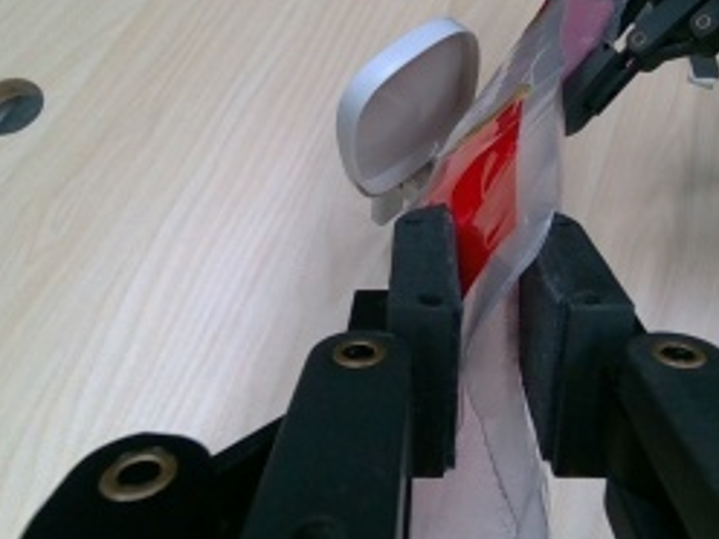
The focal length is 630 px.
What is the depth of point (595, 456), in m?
0.089
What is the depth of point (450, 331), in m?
0.084
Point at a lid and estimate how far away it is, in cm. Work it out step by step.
Pixel: (407, 97)
Edges: (345, 166), (474, 37)
Apparent span = √((474 - 345)² + (166 - 37)²) = 182 px
True span ≈ 7.7 cm
Distance from the camera = focal length · true span / apparent span = 630 · 7.7 / 182 = 26.7 cm
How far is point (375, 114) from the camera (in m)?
0.258
